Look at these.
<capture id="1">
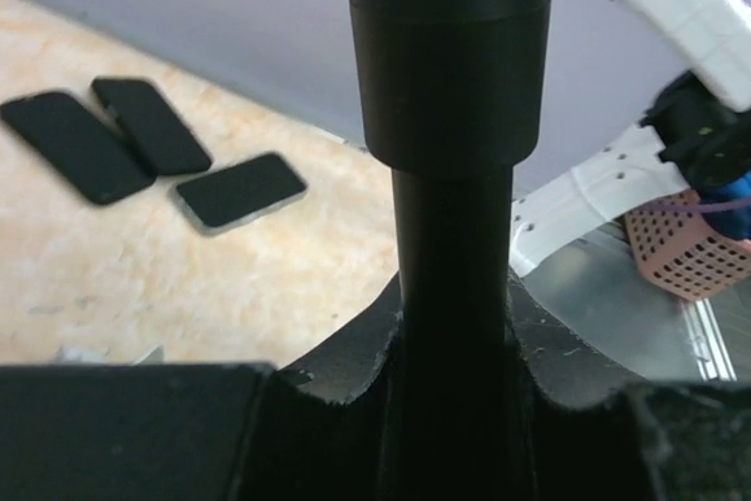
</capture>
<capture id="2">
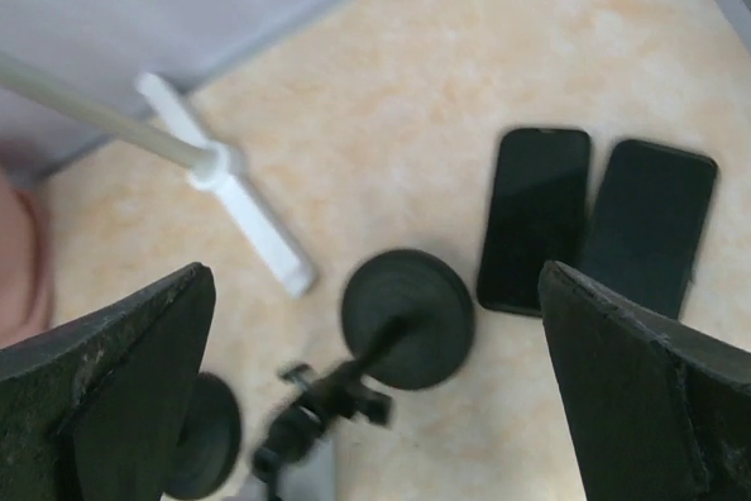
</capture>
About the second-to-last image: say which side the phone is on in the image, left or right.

left

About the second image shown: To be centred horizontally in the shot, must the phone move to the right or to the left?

left

